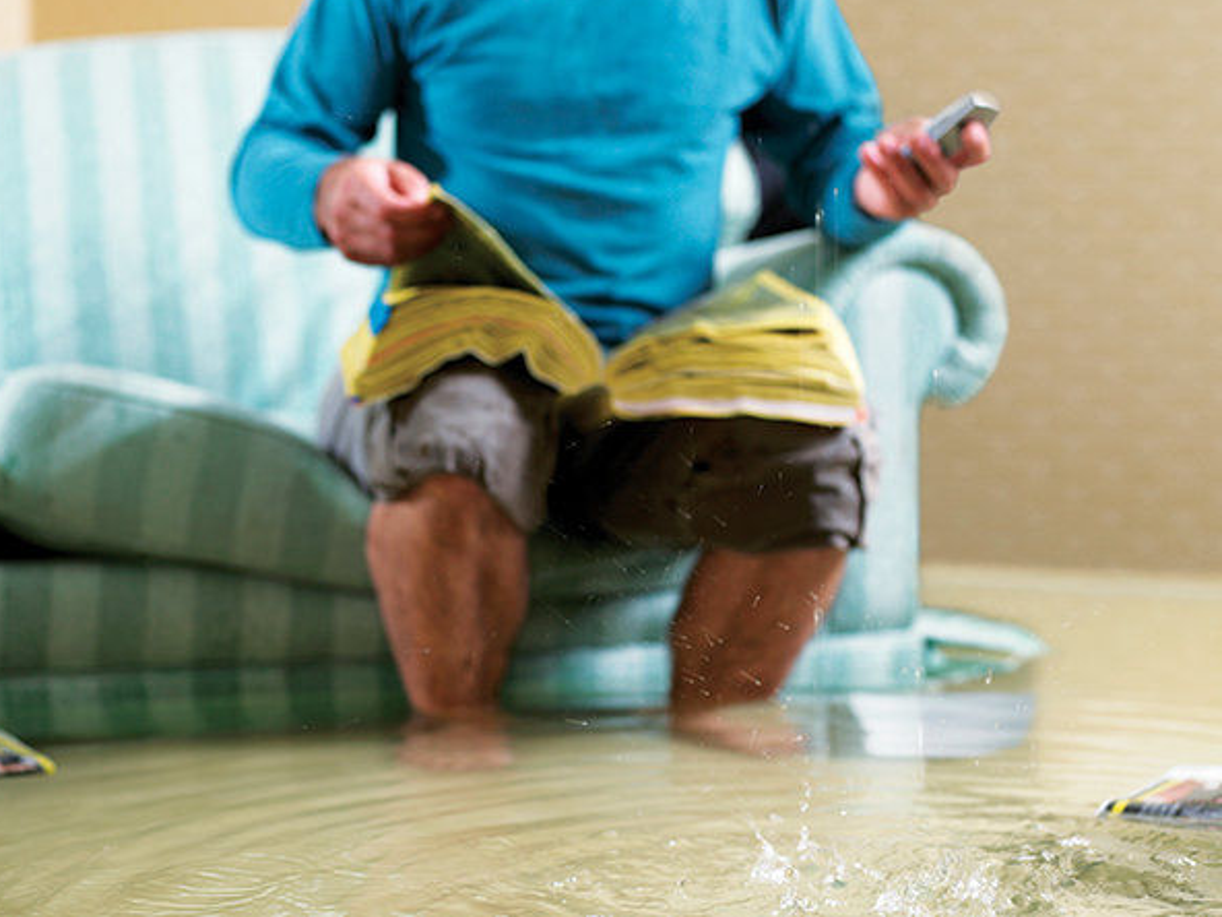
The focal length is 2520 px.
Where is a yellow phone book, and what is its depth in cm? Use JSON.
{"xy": [634, 378], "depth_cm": 212.0}
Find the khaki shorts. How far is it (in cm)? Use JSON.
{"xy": [609, 463], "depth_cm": 213.5}
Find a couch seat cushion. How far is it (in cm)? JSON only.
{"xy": [211, 484], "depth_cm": 216.1}
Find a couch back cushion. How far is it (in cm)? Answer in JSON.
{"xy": [137, 222], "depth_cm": 271.7}
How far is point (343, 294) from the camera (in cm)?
272.1
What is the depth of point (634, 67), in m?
2.09
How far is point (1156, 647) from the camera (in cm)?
241.4
